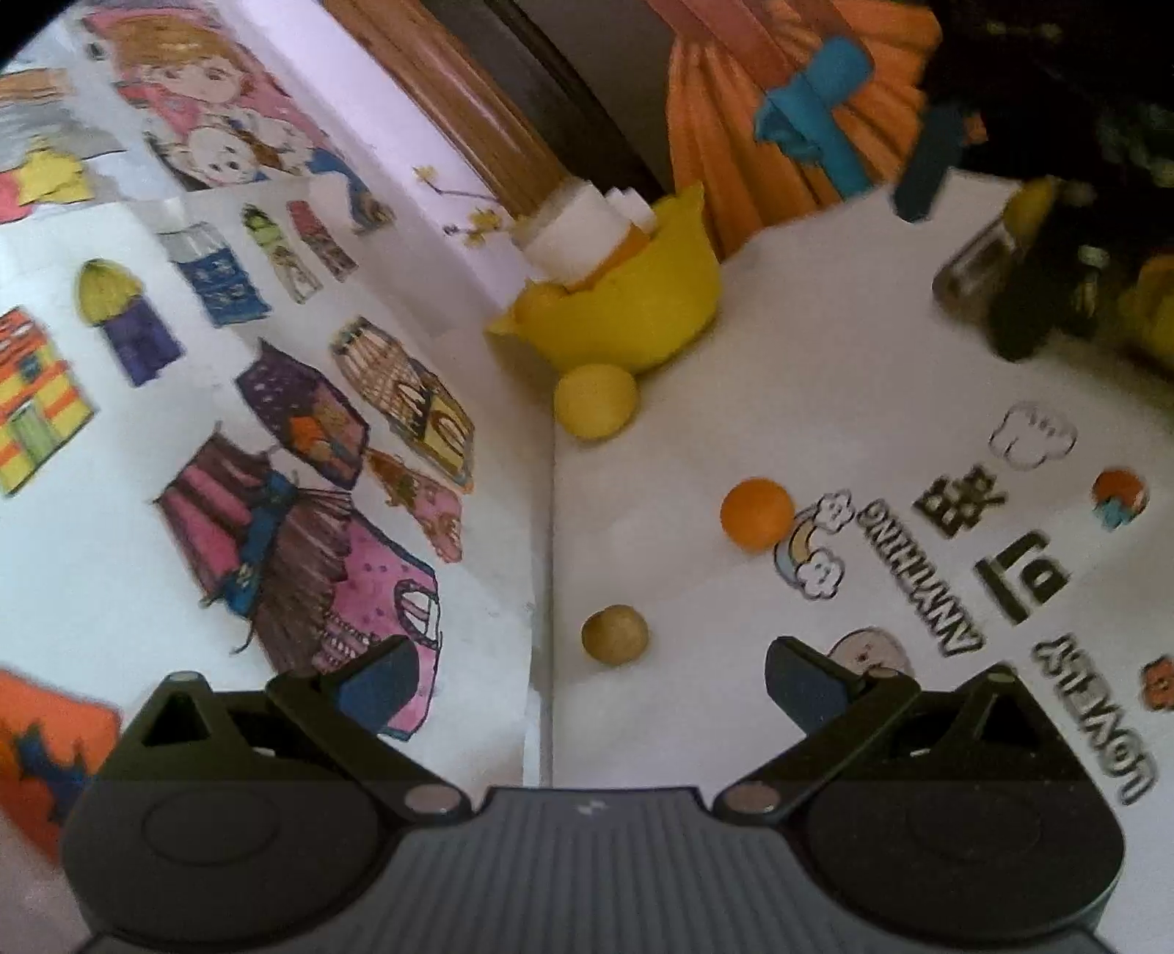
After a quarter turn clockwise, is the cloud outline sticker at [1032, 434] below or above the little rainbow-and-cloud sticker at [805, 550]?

below

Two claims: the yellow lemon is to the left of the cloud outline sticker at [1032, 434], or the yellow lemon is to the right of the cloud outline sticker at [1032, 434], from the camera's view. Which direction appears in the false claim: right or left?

right

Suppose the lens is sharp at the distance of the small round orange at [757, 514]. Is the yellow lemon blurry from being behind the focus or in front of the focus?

behind the focus

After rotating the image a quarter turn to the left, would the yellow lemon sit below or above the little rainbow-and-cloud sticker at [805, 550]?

below

